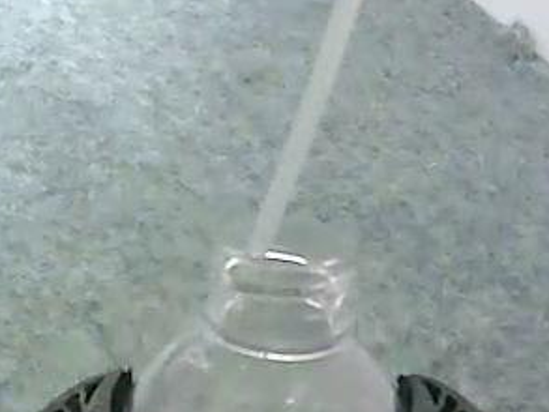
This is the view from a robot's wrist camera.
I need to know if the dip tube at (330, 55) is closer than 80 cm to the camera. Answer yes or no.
Yes.

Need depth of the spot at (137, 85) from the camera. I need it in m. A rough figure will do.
Looks like 0.40 m.

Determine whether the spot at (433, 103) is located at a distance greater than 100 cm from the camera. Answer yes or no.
No.

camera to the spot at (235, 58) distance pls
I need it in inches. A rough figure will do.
That's 17 in.

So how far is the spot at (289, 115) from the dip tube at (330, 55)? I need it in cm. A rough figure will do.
I get 6 cm.

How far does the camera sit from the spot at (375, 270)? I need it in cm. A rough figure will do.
The spot at (375, 270) sits about 35 cm away.

